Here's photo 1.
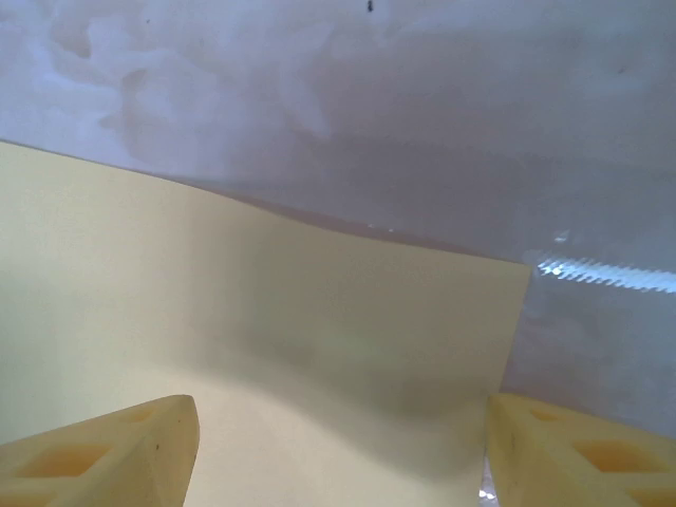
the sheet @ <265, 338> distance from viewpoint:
106 millimetres.
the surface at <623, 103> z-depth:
81 millimetres.
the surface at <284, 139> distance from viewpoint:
98 millimetres.
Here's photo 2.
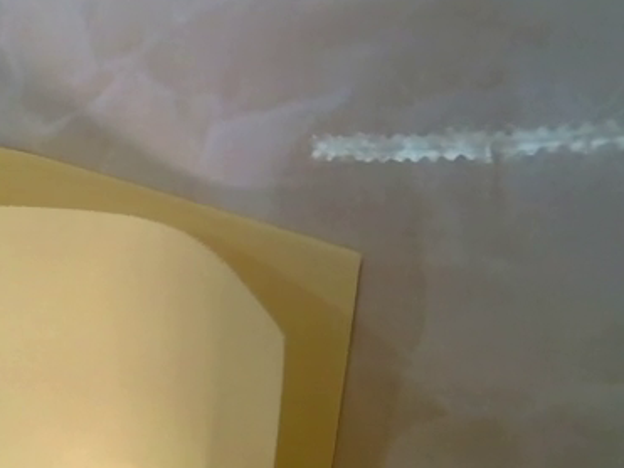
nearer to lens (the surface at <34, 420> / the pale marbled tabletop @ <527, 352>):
The pale marbled tabletop @ <527, 352>.
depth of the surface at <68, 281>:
93 millimetres.
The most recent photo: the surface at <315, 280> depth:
76 millimetres.
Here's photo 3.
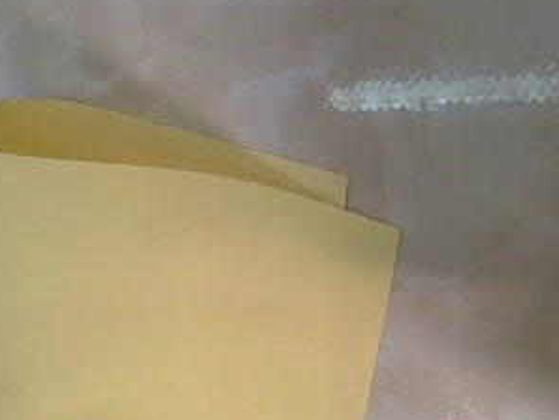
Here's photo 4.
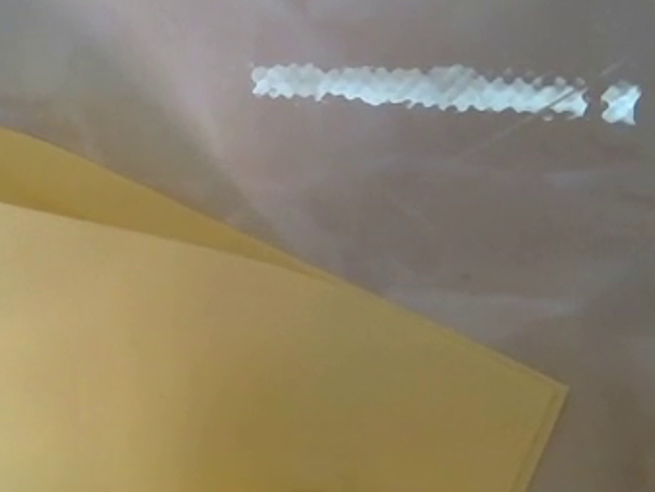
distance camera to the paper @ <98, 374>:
89 millimetres.
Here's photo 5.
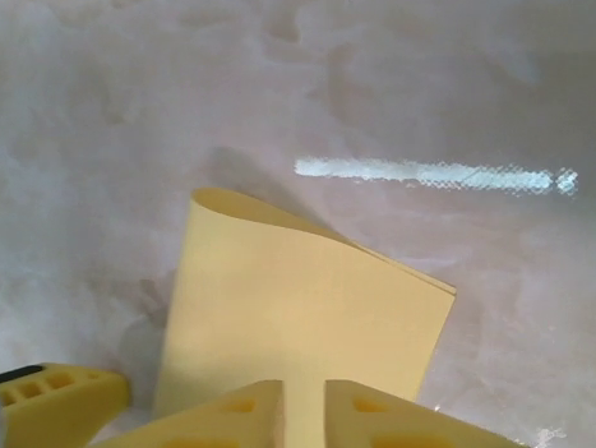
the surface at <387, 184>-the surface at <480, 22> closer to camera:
The surface at <480, 22>.
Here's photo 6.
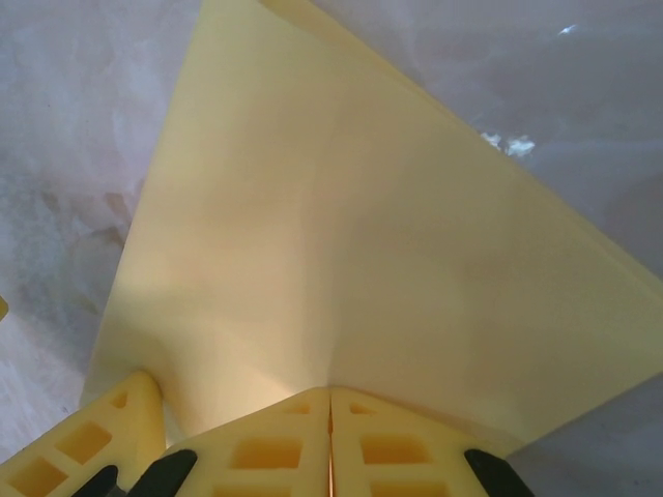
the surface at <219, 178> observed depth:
87 millimetres.
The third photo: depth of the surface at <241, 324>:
129 millimetres.
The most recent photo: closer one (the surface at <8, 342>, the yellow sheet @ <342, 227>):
The yellow sheet @ <342, 227>.
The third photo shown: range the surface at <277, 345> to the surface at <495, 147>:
52 millimetres.
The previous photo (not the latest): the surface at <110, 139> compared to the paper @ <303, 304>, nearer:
The paper @ <303, 304>.
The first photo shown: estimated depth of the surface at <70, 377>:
123 millimetres.
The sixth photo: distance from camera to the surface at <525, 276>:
63 millimetres.
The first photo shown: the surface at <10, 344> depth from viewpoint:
127 millimetres.
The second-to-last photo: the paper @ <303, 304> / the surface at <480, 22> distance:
92 millimetres.
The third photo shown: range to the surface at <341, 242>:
117 millimetres.
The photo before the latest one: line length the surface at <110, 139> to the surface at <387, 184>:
120 millimetres.
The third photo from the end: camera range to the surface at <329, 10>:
76 millimetres.
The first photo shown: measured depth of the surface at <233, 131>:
101 millimetres.
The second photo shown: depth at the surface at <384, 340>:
74 millimetres.
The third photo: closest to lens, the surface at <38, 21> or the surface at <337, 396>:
The surface at <337, 396>.
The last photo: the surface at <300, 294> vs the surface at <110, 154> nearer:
The surface at <300, 294>.
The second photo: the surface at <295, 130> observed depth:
75 millimetres.
